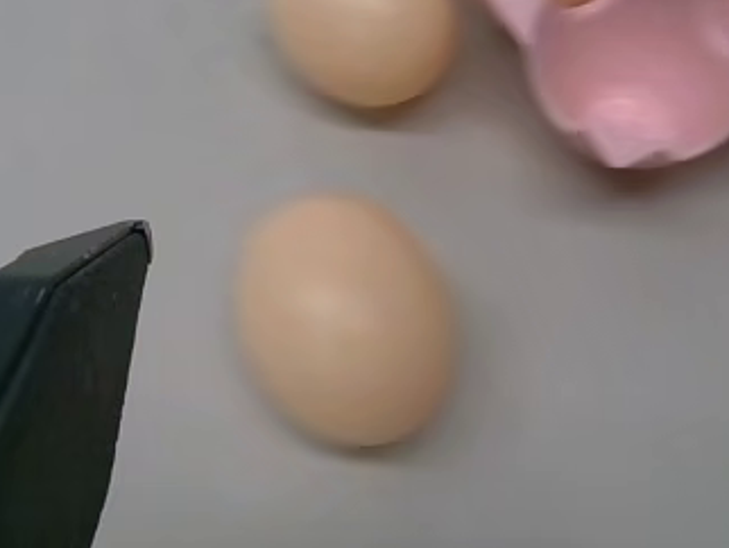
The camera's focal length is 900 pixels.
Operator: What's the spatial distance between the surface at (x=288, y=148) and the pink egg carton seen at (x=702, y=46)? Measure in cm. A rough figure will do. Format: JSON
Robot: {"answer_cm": 10}
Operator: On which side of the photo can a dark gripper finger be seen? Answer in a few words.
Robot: On the left side
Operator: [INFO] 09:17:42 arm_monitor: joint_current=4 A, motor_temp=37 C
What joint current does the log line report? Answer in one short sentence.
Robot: The joint current is 4 A.
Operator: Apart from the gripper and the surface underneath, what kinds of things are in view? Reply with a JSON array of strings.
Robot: ["brown egg", "pink carton"]
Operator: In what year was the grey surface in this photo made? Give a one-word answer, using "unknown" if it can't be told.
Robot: Unknown
